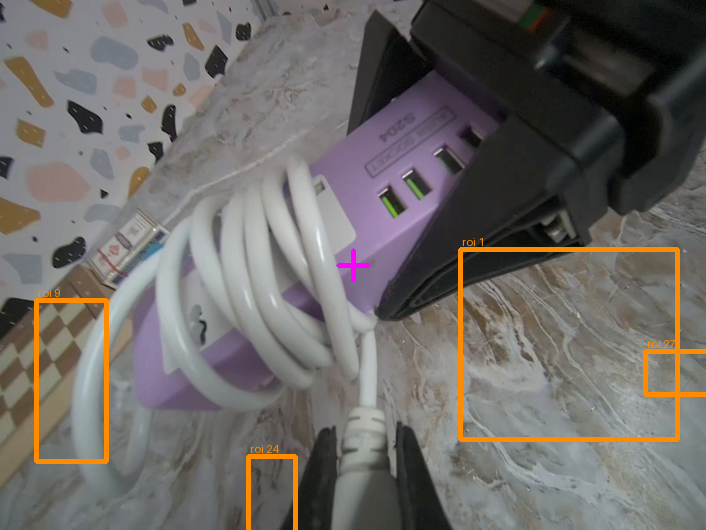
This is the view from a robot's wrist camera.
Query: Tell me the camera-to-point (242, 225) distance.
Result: about 0.095 m
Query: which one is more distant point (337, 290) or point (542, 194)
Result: point (337, 290)
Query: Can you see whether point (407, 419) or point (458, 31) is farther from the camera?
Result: point (407, 419)
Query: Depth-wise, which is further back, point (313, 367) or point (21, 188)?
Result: point (21, 188)
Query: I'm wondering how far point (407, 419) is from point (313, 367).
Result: about 0.154 m
